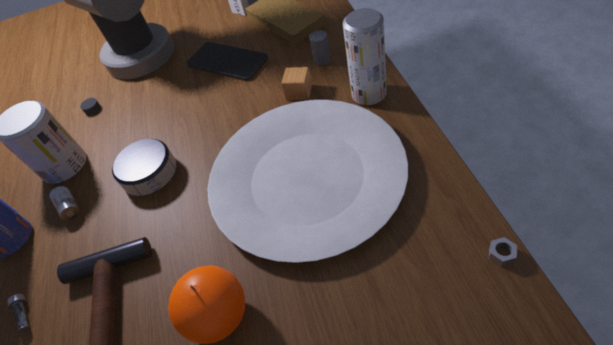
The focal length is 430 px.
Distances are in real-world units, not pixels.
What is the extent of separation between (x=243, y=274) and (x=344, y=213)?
14.2 cm

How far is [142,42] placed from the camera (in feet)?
2.580

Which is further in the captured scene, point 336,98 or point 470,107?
point 470,107

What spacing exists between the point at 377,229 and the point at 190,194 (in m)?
0.268

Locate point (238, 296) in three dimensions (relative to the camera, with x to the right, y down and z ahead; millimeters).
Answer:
(-70, 128, 446)

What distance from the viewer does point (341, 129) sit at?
62.0cm

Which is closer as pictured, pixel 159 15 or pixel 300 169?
pixel 300 169

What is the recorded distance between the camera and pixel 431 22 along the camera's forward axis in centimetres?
191.1

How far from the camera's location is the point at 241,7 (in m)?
0.854

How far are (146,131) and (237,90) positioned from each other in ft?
0.539

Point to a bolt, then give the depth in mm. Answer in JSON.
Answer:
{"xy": [19, 311], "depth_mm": 521}

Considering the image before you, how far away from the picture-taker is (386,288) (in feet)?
1.554

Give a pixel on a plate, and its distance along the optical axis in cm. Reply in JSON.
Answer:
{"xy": [307, 181], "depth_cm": 57.9}

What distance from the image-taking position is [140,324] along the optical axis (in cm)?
49.9

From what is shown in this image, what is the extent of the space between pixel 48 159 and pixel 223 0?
497mm

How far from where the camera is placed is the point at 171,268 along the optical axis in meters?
0.537

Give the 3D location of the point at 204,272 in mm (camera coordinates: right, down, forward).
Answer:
(-105, 103, 448)

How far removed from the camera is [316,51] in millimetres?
707

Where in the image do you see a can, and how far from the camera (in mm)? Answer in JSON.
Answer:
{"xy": [41, 142], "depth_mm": 604}

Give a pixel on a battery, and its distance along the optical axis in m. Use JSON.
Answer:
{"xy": [64, 203], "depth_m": 0.601}
